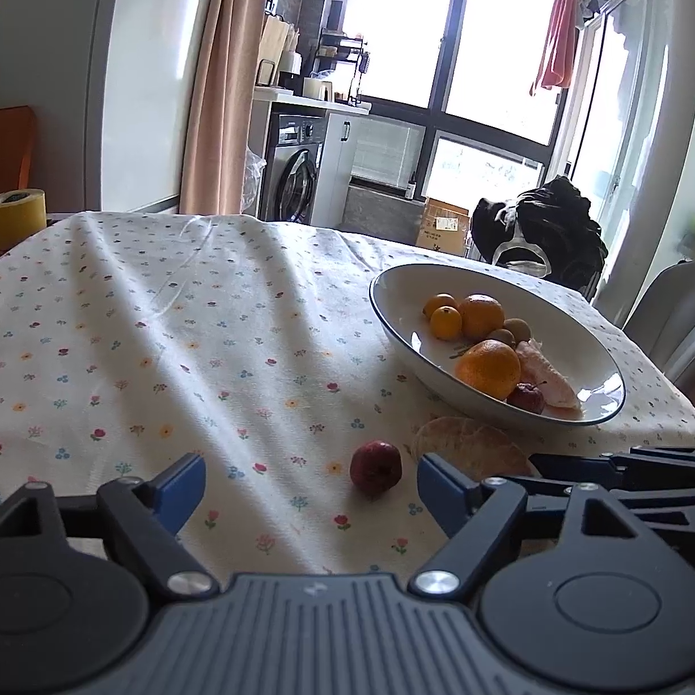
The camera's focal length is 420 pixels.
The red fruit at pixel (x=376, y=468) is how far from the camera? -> About 18.6 cm
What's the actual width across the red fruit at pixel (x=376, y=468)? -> About 2.6 cm
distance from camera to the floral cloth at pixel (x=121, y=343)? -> About 24.4 cm
